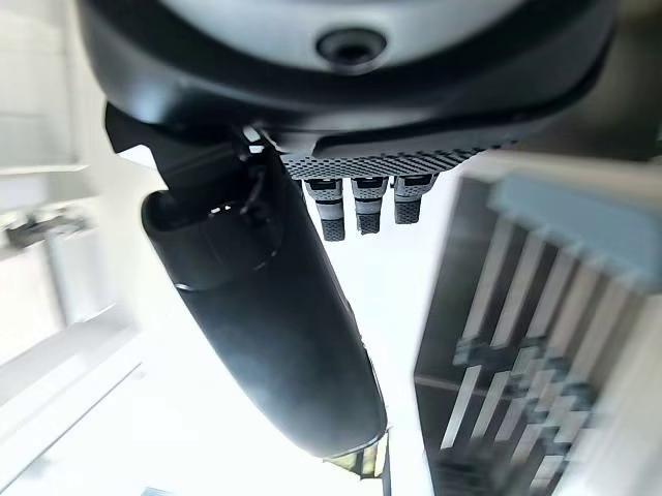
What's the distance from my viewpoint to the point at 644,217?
0.142 meters
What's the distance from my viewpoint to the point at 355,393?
0.078 meters
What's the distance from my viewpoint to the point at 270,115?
0.050 meters
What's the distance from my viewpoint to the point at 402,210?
0.164 meters
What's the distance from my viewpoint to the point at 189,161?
0.052 meters
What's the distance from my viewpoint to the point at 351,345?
0.072 meters
